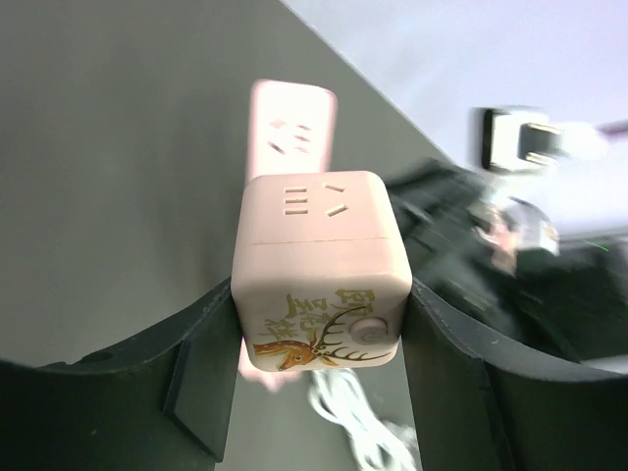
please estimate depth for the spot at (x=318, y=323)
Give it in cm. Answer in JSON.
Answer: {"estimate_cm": 12.4}
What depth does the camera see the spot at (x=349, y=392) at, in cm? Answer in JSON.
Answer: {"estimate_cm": 39.2}
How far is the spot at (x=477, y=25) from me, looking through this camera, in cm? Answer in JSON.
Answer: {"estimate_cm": 42.2}
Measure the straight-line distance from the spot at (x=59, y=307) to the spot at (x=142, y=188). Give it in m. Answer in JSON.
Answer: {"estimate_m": 0.103}
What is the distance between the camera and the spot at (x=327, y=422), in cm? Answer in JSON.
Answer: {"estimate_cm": 39.0}
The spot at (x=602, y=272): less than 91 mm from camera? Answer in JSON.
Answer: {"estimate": false}
